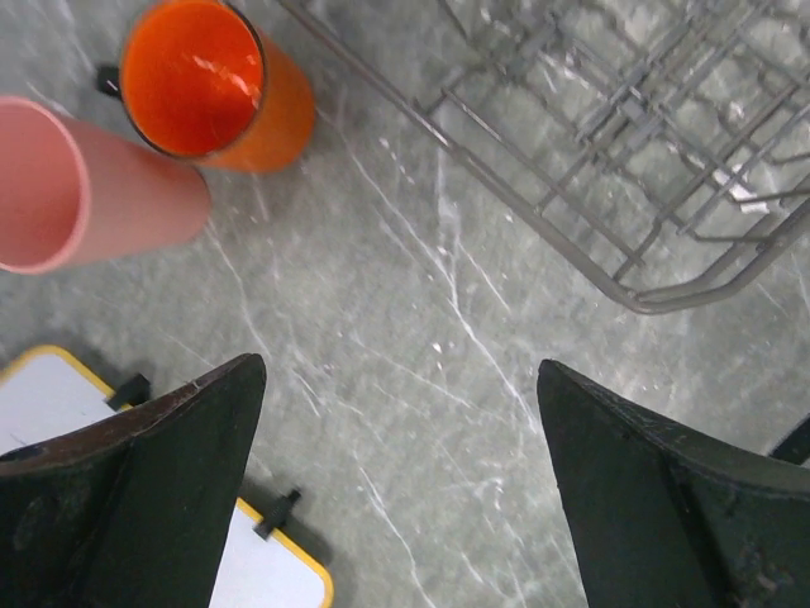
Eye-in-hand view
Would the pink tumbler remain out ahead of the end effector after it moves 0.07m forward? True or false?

true

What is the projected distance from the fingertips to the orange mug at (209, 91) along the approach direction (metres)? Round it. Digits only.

0.24

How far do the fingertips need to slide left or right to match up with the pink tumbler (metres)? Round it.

left by 0.16

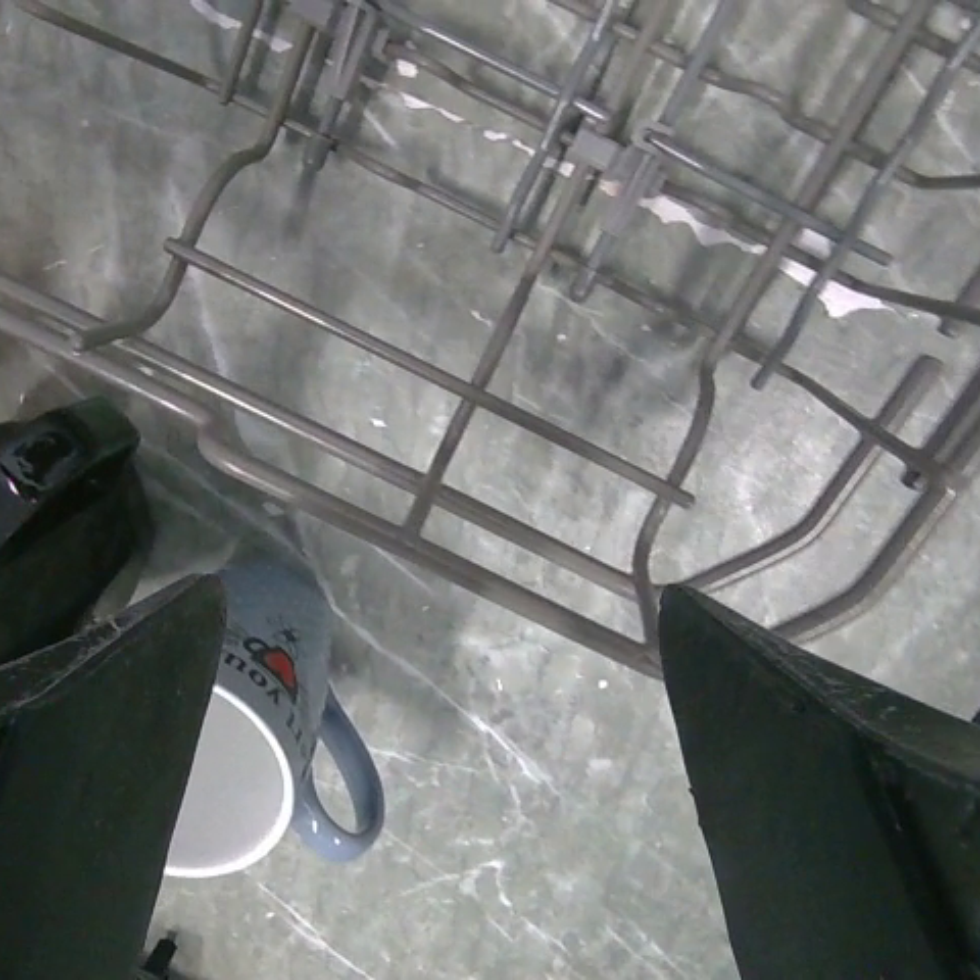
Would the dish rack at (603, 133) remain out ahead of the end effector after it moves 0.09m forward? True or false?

true

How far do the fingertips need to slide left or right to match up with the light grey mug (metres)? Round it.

left by 0.05

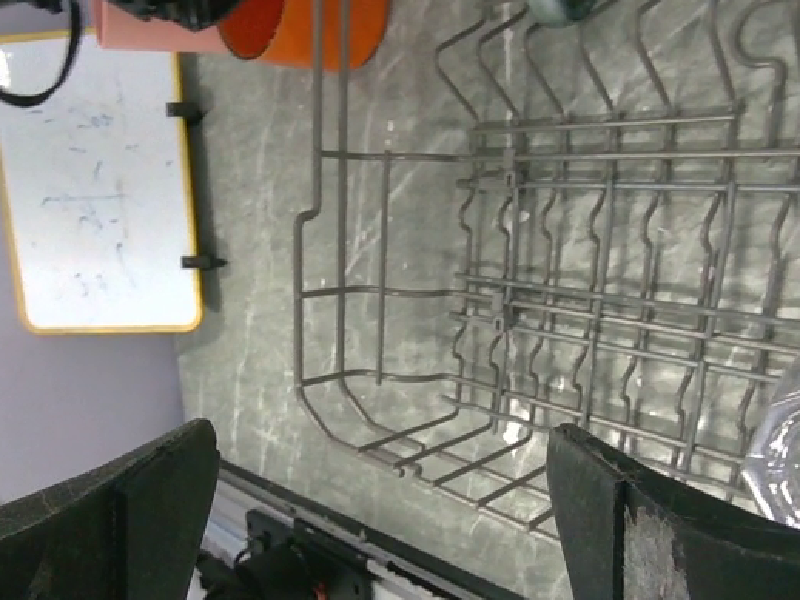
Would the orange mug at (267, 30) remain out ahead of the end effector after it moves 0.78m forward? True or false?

false

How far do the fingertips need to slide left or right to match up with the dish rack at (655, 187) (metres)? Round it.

right by 0.13

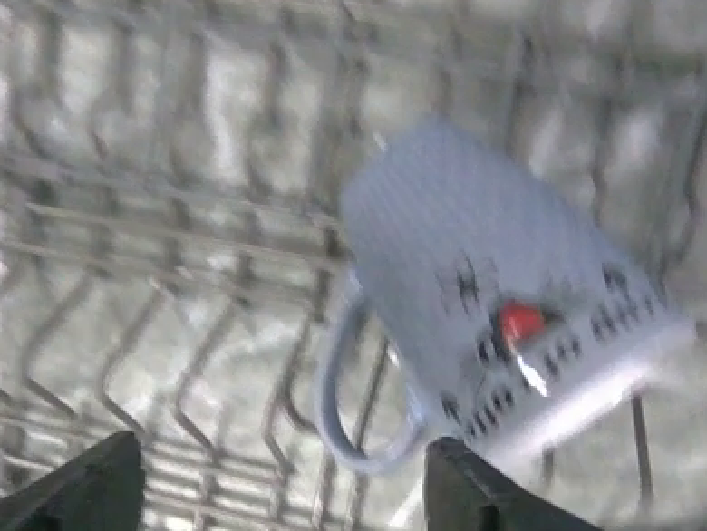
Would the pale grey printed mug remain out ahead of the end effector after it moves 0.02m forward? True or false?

true

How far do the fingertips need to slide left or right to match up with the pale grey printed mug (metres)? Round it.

right by 0.05

